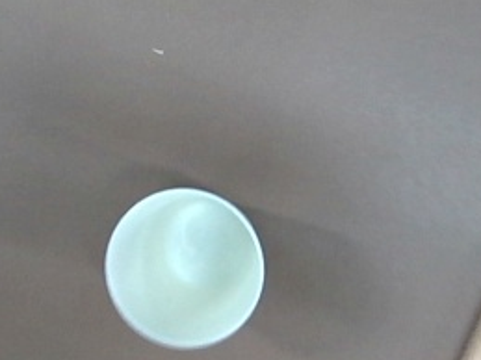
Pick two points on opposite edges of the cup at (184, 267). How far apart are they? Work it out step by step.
Actual size: about 8.6 cm
Edge pixels: (184, 188), (184, 347)
Apparent size = 347 - 188 = 159 px
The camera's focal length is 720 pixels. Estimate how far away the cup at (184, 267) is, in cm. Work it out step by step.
Distance = focal length * actual size / apparent size = 720 * 8.6 / 159 = 38.9 cm
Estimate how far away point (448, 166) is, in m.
0.402
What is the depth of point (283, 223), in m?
0.415
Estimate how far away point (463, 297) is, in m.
0.409
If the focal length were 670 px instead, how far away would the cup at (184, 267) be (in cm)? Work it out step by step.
Distance = focal length * actual size / apparent size = 670 * 8.6 / 159 = 36.2 cm
